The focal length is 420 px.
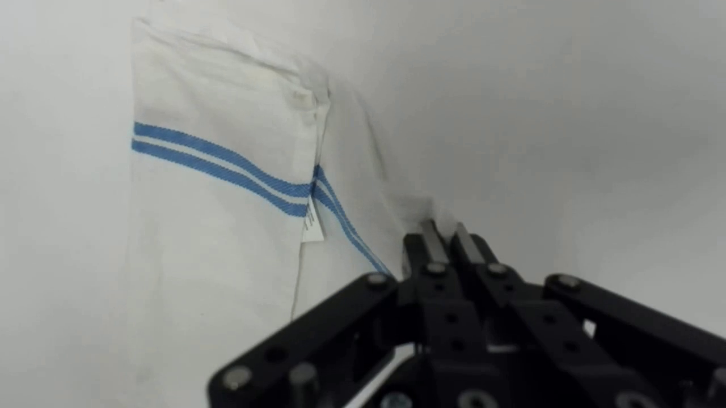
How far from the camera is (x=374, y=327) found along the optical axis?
0.384ft

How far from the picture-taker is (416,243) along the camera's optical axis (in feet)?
0.511

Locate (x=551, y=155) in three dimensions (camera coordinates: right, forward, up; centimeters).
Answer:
(11.2, 24.7, 3.0)

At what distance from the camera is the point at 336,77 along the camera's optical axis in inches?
10.14

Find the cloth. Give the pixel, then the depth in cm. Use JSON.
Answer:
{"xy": [222, 243], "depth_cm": 31.1}

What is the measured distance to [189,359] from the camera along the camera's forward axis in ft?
1.159

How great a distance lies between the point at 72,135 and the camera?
0.313 m

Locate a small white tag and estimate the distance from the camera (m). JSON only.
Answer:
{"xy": [313, 223], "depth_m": 0.288}

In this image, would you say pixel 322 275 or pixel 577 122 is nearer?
pixel 577 122

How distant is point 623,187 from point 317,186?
0.185 m

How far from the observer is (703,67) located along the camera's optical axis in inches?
8.53

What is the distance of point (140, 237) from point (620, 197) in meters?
0.338

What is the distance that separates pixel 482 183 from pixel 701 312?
0.156 m

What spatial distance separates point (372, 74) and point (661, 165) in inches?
6.84

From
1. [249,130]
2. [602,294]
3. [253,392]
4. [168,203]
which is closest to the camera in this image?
[253,392]

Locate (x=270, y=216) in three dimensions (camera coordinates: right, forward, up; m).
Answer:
(-0.065, 0.293, -0.008)

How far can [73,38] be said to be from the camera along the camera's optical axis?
287mm

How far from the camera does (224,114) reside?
0.904ft

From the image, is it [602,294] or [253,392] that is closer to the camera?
[253,392]
